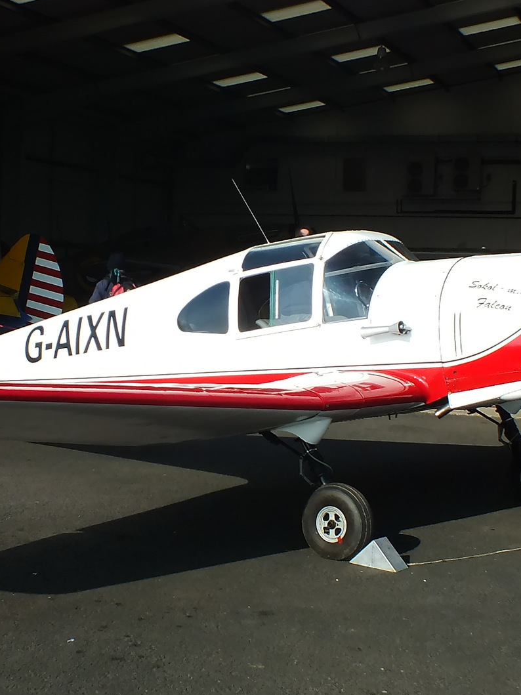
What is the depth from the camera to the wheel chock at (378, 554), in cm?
495.3
